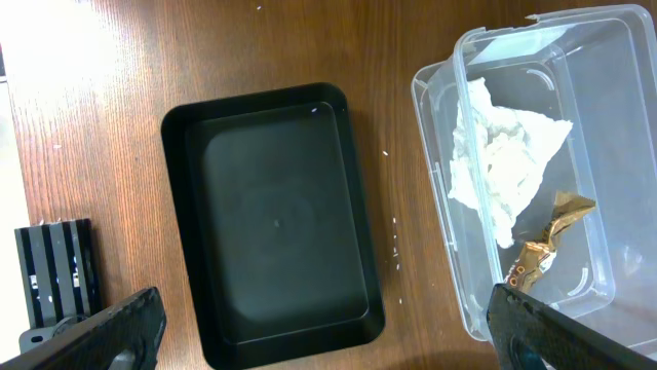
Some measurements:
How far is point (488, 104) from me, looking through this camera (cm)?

37.4

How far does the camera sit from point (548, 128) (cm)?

37.8

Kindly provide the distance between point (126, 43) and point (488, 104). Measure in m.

0.406

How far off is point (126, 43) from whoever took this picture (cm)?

36.1

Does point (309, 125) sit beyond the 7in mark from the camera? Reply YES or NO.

YES

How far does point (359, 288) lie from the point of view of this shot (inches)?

15.1

